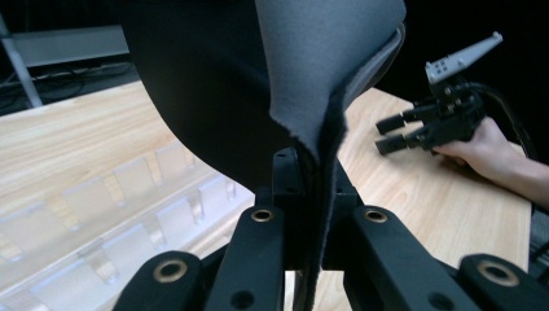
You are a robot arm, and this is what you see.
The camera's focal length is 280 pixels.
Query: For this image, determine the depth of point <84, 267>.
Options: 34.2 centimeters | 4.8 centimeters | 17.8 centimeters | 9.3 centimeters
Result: 17.8 centimeters
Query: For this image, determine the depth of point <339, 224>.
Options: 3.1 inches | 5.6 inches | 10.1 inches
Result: 3.1 inches
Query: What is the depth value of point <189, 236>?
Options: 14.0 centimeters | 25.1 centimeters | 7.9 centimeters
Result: 25.1 centimeters
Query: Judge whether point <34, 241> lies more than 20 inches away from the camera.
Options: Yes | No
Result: No
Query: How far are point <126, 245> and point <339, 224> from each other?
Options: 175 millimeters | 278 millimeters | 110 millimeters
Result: 175 millimeters
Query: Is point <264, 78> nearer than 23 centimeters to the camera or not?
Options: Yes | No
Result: Yes
